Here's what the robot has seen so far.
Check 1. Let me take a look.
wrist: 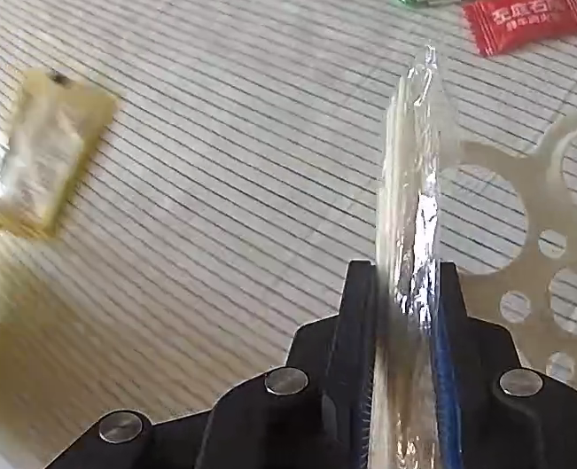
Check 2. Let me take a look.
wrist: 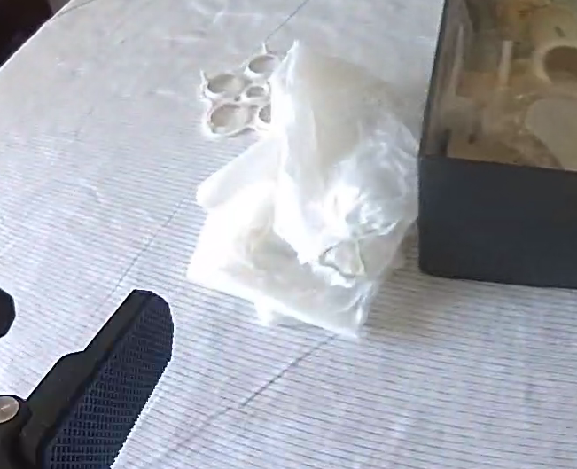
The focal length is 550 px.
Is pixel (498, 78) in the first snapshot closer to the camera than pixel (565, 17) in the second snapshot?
Yes.
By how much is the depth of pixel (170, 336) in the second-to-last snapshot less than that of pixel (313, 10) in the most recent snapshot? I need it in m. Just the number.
0.367
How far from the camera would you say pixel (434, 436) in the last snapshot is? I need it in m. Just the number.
0.296
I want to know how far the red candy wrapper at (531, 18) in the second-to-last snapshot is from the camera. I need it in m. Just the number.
0.170
